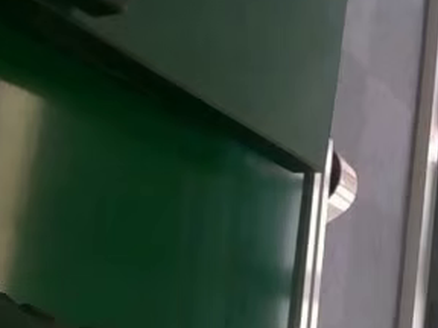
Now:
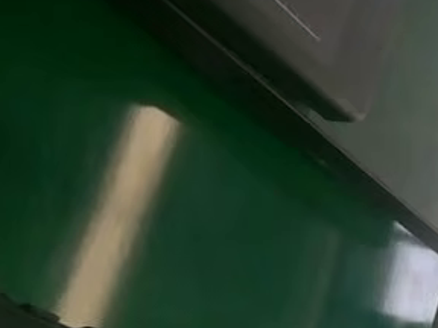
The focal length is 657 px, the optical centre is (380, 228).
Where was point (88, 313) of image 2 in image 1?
out of view
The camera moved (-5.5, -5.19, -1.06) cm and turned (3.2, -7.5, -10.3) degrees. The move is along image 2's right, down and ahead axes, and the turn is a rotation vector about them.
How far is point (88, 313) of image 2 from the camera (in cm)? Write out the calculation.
Match in image 1: out of view, so can't triangulate
Depth by eye ≈ 33.5 cm
